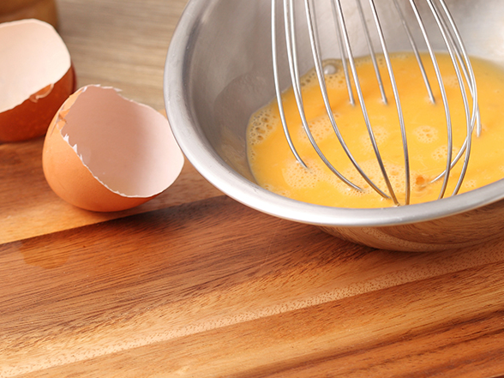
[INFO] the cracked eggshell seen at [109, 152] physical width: 45 mm.
